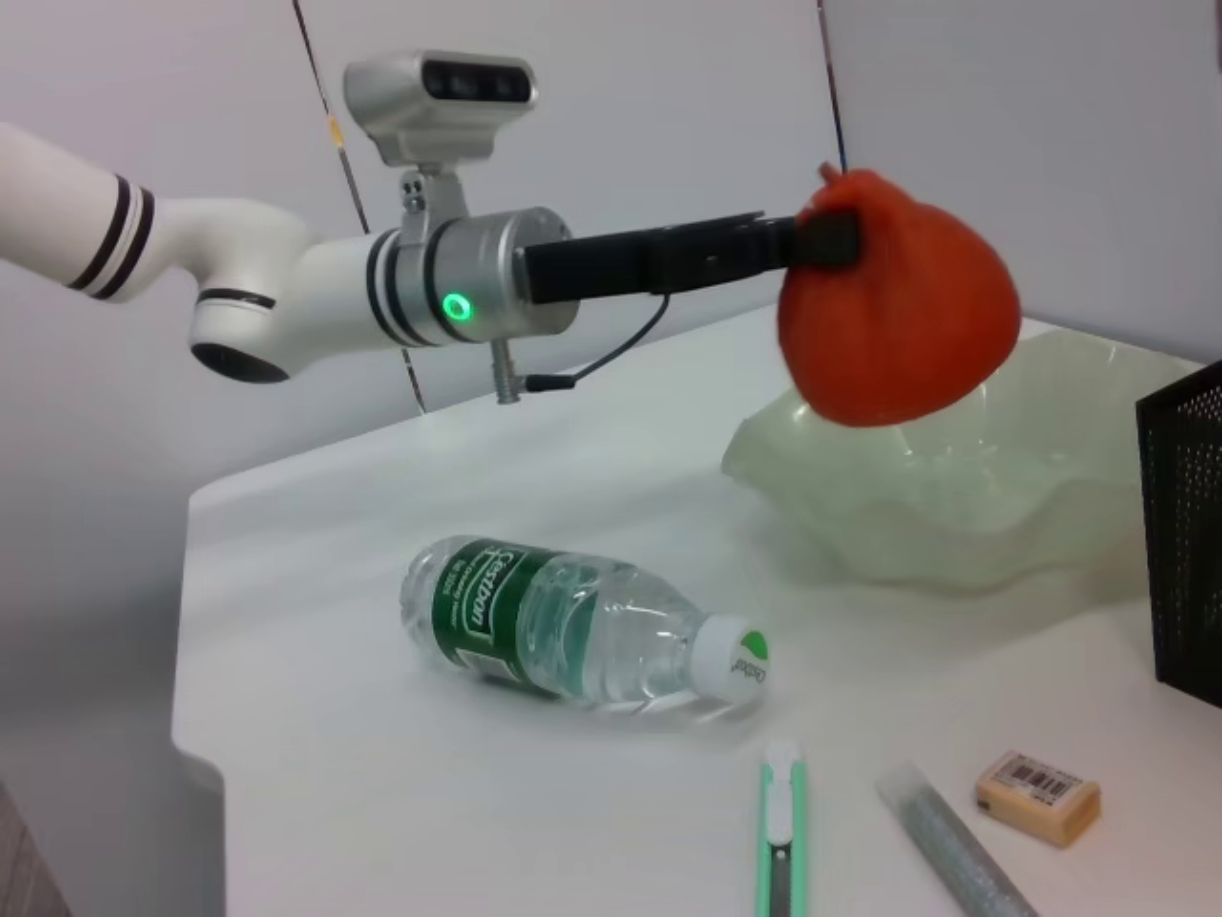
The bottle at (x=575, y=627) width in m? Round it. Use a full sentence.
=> For the bottle at (x=575, y=627), the width is 0.06 m.
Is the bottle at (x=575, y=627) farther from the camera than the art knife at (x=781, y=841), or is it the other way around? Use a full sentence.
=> Comparing the bottle at (x=575, y=627) with the art knife at (x=781, y=841), the object at greater depth is the bottle.
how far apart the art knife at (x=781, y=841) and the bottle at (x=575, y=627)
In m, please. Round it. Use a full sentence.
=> From the art knife at (x=781, y=841) to the bottle at (x=575, y=627) it is 0.13 m.
